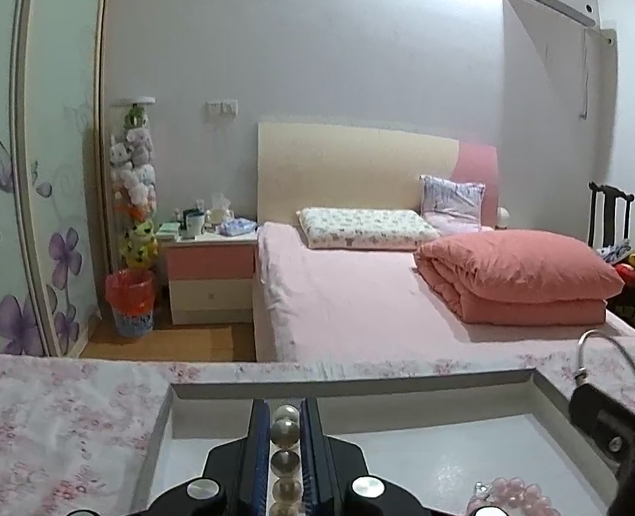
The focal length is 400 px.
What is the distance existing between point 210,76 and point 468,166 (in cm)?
154.5

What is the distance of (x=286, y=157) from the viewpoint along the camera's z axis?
2.07 metres

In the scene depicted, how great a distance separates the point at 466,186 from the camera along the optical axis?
7.271 ft

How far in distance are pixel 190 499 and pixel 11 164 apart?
4.915 feet

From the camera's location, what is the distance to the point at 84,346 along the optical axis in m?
1.65

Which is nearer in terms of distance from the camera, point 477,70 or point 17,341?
point 17,341

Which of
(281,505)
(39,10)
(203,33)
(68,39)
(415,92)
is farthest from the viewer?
(415,92)

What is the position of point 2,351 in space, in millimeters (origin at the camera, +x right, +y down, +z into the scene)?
(-1037, 275, 987)

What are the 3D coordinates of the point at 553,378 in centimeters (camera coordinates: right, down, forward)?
(25.9, 12.0, 36.4)

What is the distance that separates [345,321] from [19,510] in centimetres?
102.9

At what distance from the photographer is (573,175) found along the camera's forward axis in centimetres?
246.9

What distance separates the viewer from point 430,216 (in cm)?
212.4

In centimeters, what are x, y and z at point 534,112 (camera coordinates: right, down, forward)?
(147.3, -102.4, 229.7)

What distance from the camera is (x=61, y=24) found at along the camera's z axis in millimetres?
1249

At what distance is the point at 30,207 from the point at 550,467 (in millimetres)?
1571

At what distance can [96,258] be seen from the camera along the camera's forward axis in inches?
74.17

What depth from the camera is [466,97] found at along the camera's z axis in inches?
86.61

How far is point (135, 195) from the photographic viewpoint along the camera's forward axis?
1.83 m

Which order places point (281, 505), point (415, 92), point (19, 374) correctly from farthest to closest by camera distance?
point (415, 92), point (19, 374), point (281, 505)

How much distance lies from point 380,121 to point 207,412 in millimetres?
2134

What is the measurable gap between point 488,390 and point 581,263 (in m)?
1.16

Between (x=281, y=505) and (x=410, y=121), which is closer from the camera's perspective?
(x=281, y=505)

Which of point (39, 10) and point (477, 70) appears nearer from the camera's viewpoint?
point (39, 10)
